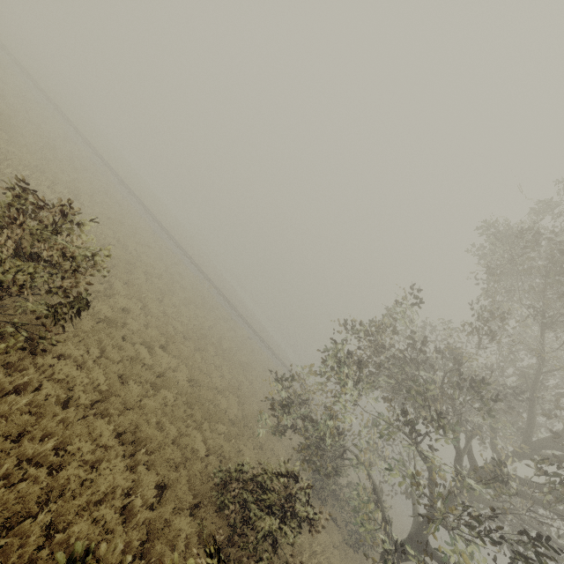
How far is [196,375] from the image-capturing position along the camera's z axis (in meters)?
12.2

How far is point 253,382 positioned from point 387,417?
481 inches

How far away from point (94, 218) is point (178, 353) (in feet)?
25.9

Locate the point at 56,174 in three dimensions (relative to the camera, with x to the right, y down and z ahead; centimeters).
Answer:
(-1132, -543, 1417)

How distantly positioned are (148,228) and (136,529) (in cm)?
2320

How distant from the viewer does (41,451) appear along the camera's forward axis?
5082mm

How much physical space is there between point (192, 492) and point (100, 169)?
2691 cm

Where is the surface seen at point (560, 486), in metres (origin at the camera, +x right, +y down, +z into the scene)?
(6.02, 4.40, 6.08)

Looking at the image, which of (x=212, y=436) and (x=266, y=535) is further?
(x=212, y=436)

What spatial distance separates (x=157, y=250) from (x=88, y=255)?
17.4 metres

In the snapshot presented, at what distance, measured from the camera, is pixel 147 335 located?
35.6 feet

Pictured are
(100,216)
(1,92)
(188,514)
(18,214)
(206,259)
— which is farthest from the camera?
(206,259)

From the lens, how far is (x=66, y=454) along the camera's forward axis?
543cm

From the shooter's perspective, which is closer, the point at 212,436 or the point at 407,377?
the point at 212,436

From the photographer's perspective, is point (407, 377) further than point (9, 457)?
Yes

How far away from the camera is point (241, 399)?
1503cm

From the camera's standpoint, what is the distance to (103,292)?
10672 mm

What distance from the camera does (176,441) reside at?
8484 mm

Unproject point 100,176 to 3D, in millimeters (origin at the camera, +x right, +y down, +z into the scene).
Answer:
(-14993, -8677, 23234)

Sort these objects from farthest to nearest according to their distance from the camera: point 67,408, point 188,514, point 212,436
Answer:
point 212,436 > point 188,514 > point 67,408

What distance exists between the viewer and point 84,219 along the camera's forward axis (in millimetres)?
5750

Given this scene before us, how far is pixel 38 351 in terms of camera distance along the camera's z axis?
5926 mm
